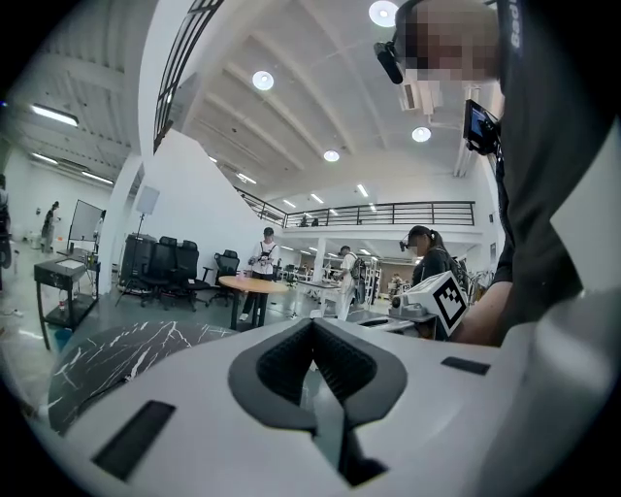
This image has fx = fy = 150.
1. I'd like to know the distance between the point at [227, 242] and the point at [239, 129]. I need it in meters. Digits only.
5.15
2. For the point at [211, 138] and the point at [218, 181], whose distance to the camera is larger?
point at [211, 138]
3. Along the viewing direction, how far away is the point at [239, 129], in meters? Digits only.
4.93
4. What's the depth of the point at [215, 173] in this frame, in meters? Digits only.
3.39
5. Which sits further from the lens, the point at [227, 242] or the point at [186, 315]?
point at [227, 242]
